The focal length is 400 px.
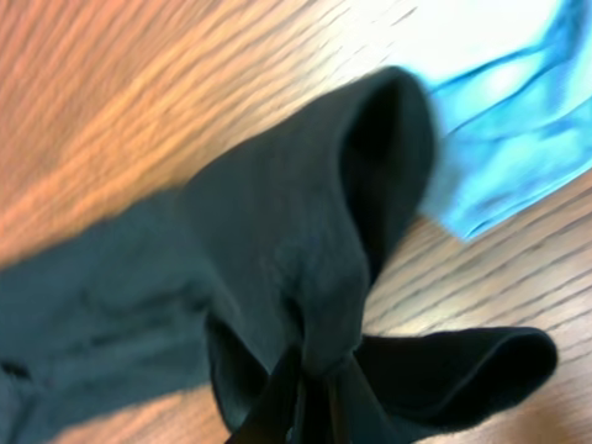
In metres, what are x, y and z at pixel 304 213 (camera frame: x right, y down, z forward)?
(0.004, -0.004, 0.204)

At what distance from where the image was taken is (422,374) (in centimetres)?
18.1

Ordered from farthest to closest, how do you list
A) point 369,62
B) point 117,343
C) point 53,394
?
1. point 53,394
2. point 117,343
3. point 369,62

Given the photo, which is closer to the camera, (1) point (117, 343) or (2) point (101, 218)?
(2) point (101, 218)

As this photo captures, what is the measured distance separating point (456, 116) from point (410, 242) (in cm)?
6.8

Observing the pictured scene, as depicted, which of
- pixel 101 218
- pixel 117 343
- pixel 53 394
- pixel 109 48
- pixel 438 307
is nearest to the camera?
pixel 438 307

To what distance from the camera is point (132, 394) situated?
0.304m

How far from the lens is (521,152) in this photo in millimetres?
169

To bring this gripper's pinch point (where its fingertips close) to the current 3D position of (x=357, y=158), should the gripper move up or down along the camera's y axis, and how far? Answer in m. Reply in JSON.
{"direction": "up", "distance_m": 0.066}

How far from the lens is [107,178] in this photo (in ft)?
0.850

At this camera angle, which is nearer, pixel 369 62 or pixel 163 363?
pixel 369 62

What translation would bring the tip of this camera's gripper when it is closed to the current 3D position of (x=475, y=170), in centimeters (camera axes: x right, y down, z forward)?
(7.7, -5.8, 8.3)

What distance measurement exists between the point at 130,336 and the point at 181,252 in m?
0.084

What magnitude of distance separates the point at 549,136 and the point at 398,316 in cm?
11.6

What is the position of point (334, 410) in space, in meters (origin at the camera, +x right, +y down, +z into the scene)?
(0.006, 0.029, 0.062)

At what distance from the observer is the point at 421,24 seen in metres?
0.169

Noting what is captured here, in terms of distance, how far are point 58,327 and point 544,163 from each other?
1.101 feet

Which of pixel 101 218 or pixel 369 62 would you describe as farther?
pixel 101 218

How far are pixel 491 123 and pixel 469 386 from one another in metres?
0.117

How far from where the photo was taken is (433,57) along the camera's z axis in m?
0.167

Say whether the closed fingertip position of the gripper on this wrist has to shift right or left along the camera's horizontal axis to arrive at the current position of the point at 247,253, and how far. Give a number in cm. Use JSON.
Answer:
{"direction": "left", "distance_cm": 3.1}

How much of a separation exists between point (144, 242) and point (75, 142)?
0.077m

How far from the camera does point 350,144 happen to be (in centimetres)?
19.5

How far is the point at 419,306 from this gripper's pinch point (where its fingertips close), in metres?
0.135

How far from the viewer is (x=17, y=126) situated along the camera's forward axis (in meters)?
0.272

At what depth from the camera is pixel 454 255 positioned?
0.655ft

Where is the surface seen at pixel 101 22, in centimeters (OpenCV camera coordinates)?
(-10.9, -11.2, 22.9)
